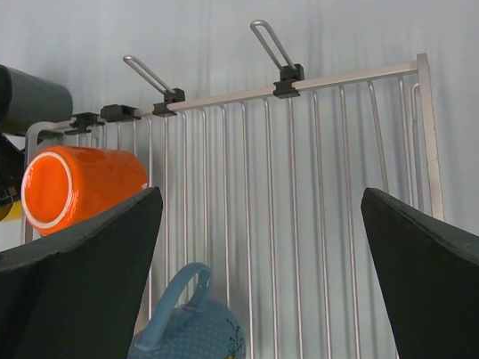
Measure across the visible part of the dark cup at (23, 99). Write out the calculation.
Physical size ≈ 8.1 cm
Edge pixels: (11, 134), (32, 76)
Size in pixels = √((32 - 11)² + (134 - 76)²) = 62 px
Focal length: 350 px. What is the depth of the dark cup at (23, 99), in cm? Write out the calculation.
Distance = focal length · physical size / size in pixels = 350 · 8.1 / 62 = 45.7 cm
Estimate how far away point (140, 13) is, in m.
0.461
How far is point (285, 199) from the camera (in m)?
0.347
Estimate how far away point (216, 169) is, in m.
0.385
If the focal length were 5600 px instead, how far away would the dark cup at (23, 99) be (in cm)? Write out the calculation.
Distance = focal length · physical size / size in pixels = 5600 · 8.1 / 62 = 731.6 cm
